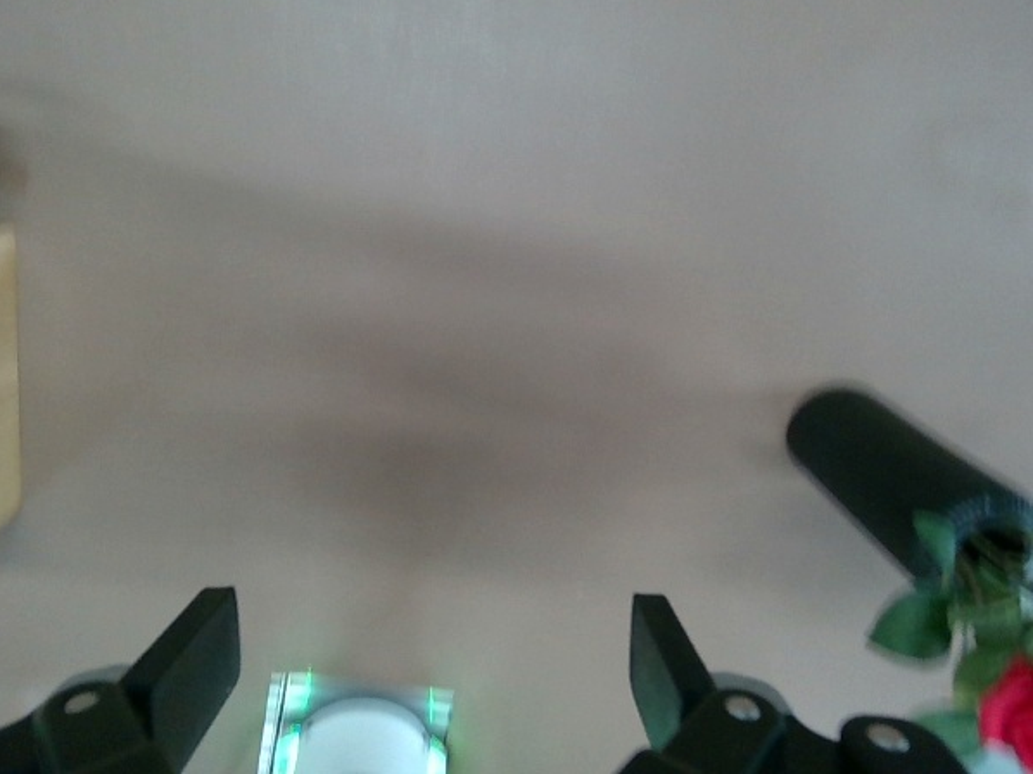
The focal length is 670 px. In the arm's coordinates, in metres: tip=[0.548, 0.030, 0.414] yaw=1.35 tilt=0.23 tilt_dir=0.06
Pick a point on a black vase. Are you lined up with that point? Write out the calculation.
Black vase: pixel (887, 472)
Spot straight below the gripper: (433, 275)
Error right in the image ≈ 0.328 m
Error up in the image ≈ -0.130 m
Image right, in the arm's axes = (cos(yaw), sin(yaw)) = (cos(1.35), sin(1.35)) = (0.219, 0.976)
Image up, in the arm's axes = (-sin(yaw), cos(yaw)) = (-0.976, 0.219)
Move = error right · image right + error up · image up = 0.328 · (0.219, 0.976) + (-0.130) · (-0.976, 0.219) = (0.199, 0.292) m
Goal = tip + move = (0.548, 0.030) + (0.199, 0.292) = (0.747, 0.322) m
Distance to move = √(0.199² + 0.292²) = 0.353 m
Lined up (within 0.02 m)? 0.353 ≥ 0.02, so no
